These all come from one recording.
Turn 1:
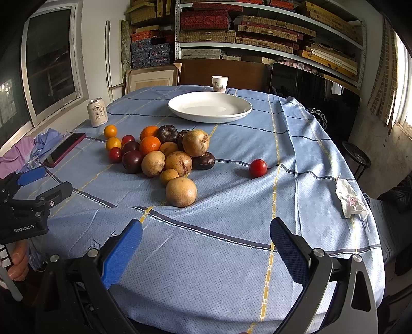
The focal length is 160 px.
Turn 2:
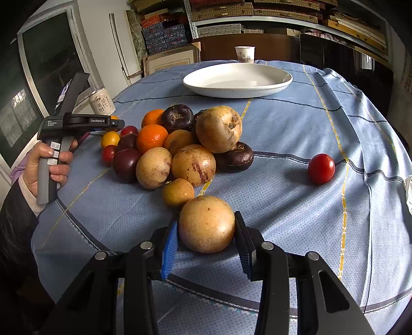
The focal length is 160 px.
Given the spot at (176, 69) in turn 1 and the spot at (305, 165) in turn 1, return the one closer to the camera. The spot at (305, 165) in turn 1 sits closer.
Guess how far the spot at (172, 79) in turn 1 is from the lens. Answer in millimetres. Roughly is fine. The depth is 1327 mm.
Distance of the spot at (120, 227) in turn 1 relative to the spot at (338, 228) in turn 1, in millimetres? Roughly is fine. I get 312 mm.
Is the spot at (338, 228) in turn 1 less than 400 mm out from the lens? yes
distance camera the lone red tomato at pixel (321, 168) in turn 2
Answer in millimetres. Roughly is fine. I'd estimate 125 mm.
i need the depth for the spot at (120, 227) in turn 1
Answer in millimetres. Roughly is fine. The spot at (120, 227) in turn 1 sits about 159 mm away.
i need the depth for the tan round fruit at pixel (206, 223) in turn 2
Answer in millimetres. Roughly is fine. 100 mm.
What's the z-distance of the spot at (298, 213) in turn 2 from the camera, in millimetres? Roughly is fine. Estimated at 116 mm.
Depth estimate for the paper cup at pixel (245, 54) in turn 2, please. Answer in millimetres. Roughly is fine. It's roughly 427 mm from the lens.
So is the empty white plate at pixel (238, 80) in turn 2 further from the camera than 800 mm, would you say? no
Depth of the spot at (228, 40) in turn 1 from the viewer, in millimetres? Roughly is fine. The camera is 1032 mm from the spot at (228, 40) in turn 1.
